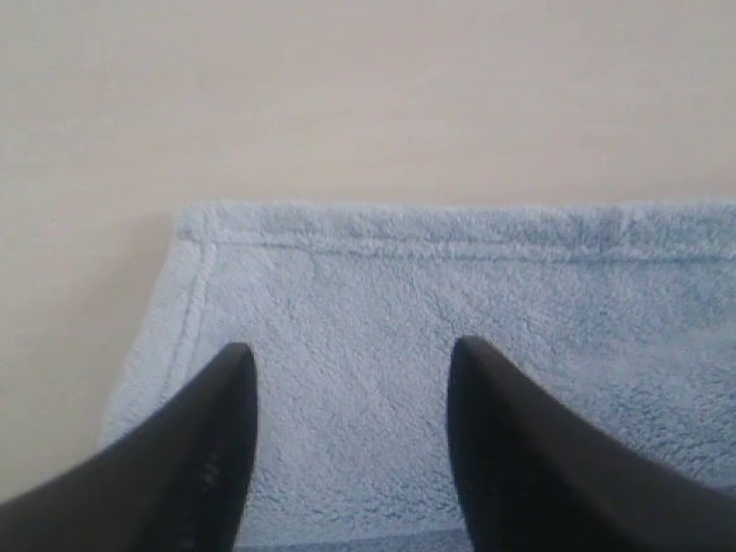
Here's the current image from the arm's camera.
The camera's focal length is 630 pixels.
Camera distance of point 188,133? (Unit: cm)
29.1 centimetres
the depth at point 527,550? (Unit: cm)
8.1 centimetres
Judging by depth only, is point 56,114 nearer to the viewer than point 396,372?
no
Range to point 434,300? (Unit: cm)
24.5 centimetres
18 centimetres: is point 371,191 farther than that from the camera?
yes
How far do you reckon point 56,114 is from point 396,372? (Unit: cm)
21.5 centimetres
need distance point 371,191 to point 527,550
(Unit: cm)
19.6 centimetres
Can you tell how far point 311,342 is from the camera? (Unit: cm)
24.7 centimetres
